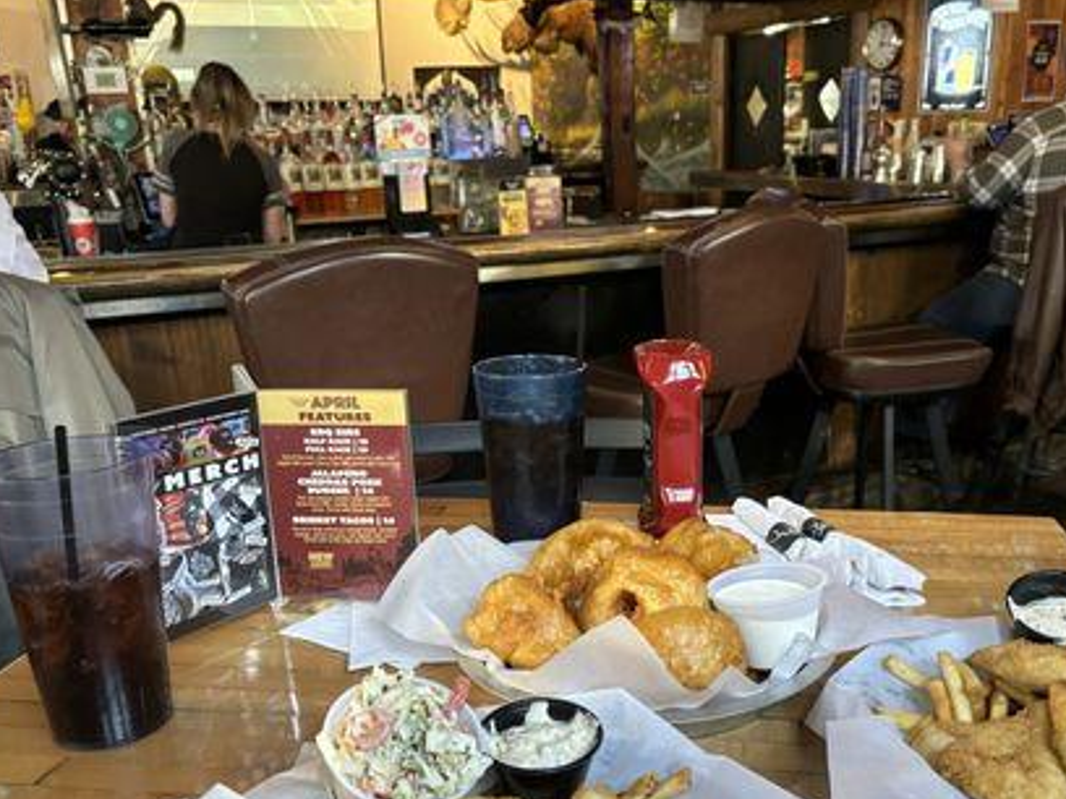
Operator: Check the photo: how much farther is the napkin located at column 832, row 552 than the glass of iced tea located at column 82, row 583? No need to be exact.
Robot: 17 centimeters
Operator: Check the photo: how much farther is pixel column 210, row 562 than the black drinking straw located at column 66, row 500? No need to be exact.
Robot: 13 centimeters
Operator: Check the photo: how much farther is pixel column 71, row 372 than pixel column 103, row 513? No need to be exact.
Robot: 35 centimeters
Operator: What's the camera depth reading for pixel column 779, row 732? No need to be exact.
Robot: 79 centimeters
